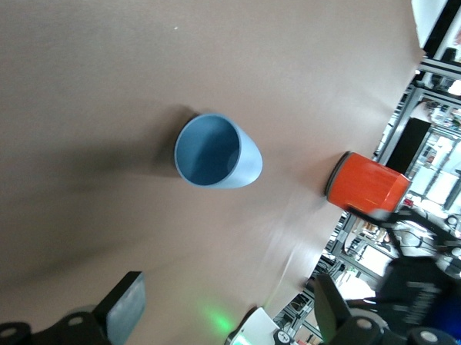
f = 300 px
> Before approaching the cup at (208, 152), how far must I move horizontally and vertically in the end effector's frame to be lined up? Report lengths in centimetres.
left by 3.9; up by 7.6
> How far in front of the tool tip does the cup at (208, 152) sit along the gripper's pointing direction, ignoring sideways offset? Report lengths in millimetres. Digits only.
208
